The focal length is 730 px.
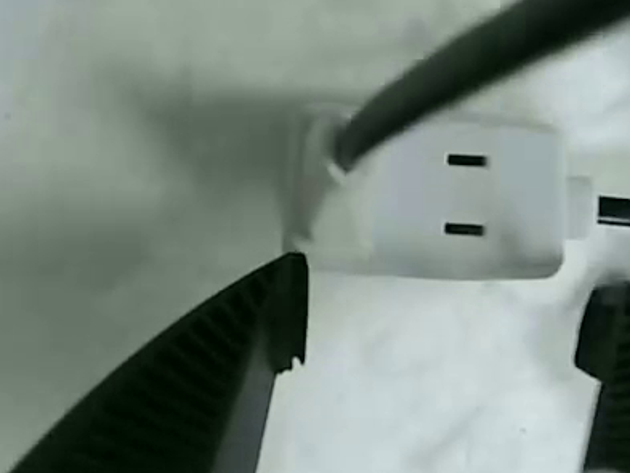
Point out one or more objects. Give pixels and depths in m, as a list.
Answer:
- white socket (451, 196): 0.125 m

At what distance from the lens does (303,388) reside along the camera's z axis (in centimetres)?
15.0

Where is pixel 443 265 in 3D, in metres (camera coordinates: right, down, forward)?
(0.022, 0.005, 0.125)

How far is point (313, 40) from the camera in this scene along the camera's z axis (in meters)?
0.141

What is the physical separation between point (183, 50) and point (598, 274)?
94 millimetres

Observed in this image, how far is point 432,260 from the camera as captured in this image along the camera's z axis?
12.5 centimetres

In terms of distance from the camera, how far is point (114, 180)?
144 mm

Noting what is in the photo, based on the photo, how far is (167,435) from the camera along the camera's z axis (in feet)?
0.305

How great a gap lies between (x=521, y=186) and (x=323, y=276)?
0.044 metres

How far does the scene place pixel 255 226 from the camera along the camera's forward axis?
0.145m

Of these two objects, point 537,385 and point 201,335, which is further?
point 537,385

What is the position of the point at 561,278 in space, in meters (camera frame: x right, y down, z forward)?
(0.050, 0.008, 0.147)

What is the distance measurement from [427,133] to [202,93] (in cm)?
4.6

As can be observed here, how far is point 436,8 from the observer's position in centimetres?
14.0

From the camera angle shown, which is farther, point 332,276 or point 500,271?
point 332,276

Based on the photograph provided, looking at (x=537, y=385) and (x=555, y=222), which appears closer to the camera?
(x=555, y=222)

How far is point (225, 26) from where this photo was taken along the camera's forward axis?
14.1 cm

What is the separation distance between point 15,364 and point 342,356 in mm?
64
